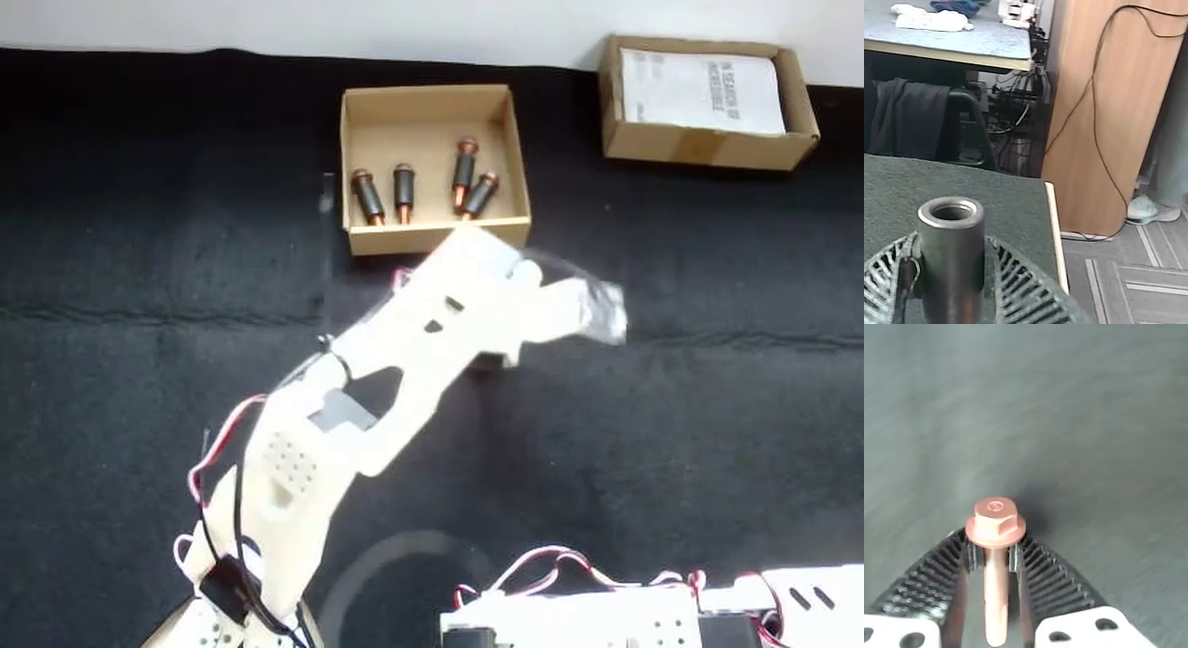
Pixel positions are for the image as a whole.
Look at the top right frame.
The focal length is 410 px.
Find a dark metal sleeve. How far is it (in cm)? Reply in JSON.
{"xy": [950, 258], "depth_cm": 11.4}
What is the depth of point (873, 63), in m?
0.795
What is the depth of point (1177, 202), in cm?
130.5
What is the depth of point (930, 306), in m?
0.122
